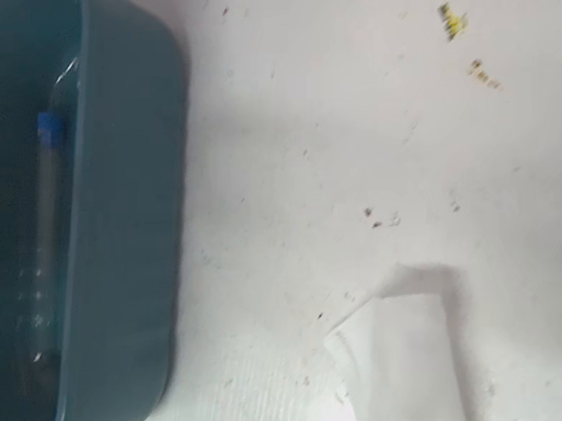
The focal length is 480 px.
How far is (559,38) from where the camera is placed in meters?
0.15

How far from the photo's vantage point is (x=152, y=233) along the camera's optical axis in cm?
24.1

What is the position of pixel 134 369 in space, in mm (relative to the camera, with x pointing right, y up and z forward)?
(-68, -71, 235)

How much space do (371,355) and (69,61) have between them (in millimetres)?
277

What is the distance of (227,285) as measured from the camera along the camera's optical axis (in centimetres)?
23.8

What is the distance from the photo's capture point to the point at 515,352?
155 millimetres

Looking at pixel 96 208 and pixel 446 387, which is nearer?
pixel 446 387

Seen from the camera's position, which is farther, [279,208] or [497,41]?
[279,208]

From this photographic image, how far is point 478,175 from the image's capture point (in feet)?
0.55

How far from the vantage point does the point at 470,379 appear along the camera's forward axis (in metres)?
0.16

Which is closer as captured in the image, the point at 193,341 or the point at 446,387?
the point at 446,387

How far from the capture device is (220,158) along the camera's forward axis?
247 mm

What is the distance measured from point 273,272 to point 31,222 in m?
0.20

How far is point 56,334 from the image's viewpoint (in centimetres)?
32.6

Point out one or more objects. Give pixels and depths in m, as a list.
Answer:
- teal tray (121, 66): 0.231 m

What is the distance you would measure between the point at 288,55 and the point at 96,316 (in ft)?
0.46

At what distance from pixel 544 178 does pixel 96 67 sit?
19.0cm

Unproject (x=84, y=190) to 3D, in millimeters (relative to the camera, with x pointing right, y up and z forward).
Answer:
(-84, 8, 215)
